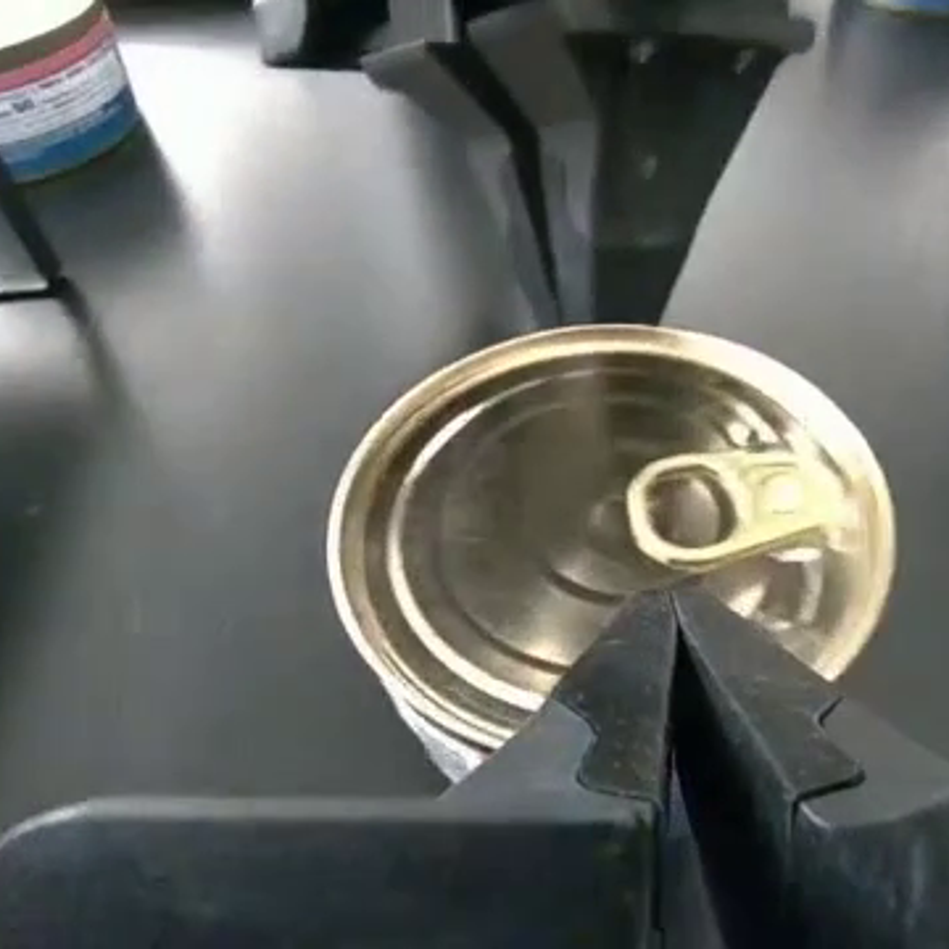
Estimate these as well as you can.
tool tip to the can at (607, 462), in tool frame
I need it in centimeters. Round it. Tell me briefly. About 1 centimeter left, 1 centimeter up and 3 centimeters forward.
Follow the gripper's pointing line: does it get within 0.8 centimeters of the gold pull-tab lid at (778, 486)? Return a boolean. False
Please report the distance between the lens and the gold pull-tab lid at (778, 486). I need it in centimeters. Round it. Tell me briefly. Roughly 13 centimeters from the viewpoint.
